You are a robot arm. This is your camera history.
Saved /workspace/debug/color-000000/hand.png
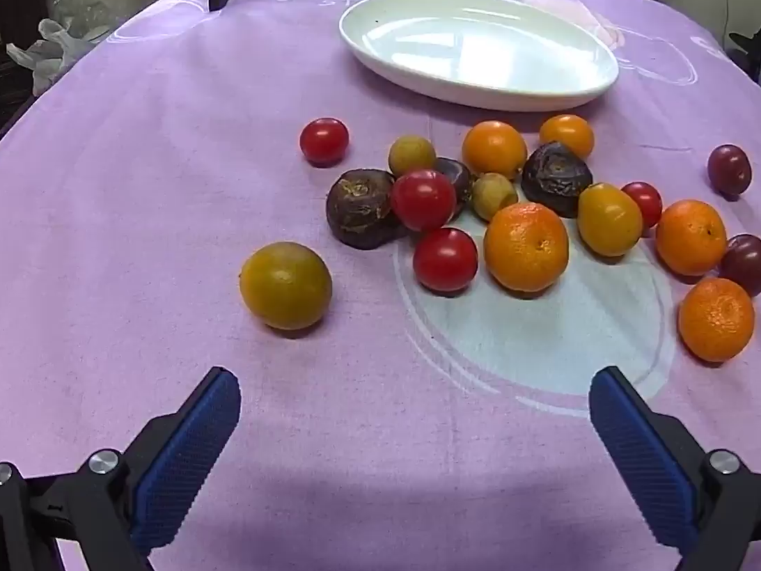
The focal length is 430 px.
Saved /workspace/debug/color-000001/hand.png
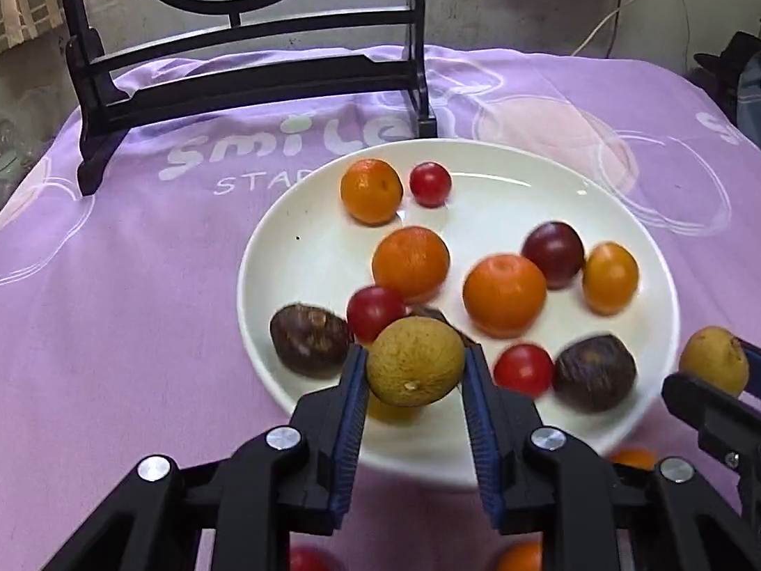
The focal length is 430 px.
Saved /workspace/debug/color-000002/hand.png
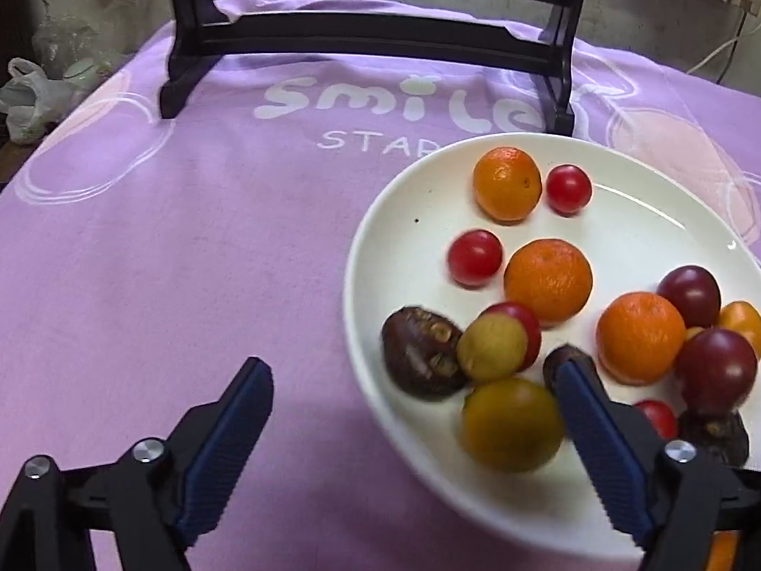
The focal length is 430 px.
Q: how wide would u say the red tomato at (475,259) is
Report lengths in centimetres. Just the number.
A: 3.1
